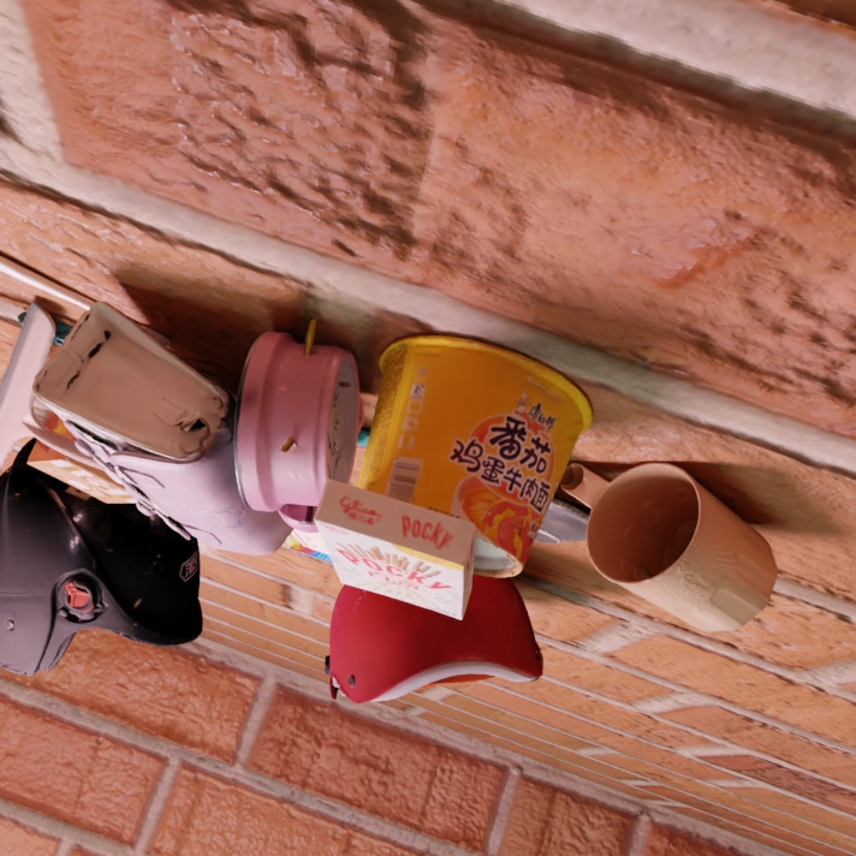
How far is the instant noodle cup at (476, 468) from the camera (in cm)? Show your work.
Opposite edges: (379, 358), (574, 449)
Physical size: about 13.3 cm
Size in the image = sqrt((574 - 379)^2 + (449 - 358)^2) = 215 px
Focal length: about 1100 px
Depth = focal length * physical size / size in the image = 1100 * 13.3 / 215 = 68.0 cm
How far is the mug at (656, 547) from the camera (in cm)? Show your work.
Opposite edges: (562, 478), (770, 595)
Physical size: about 16.1 cm
Size in the image = sqrt((770 - 562)^2 + (595 - 478)^2) = 239 px
Depth = focal length * physical size / size in the image = 1100 * 16.1 / 239 = 74.1 cm
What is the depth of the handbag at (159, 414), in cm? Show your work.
Opposite edges: (57, 351), (287, 537)
Physical size: about 21.4 cm
Size in the image = sqrt((287 - 57)^2 + (537 - 351)^2) = 296 px
Depth = focal length * physical size / size in the image = 1100 * 21.4 / 296 = 79.5 cm
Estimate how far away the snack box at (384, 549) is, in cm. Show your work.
Opposite edges: (314, 523), (472, 573)
Physical size: about 9.8 cm
Size in the image = sqrt((472 - 314)^2 + (573 - 523)^2) = 166 px
Depth = focal length * physical size / size in the image = 1100 * 9.8 / 166 = 64.9 cm
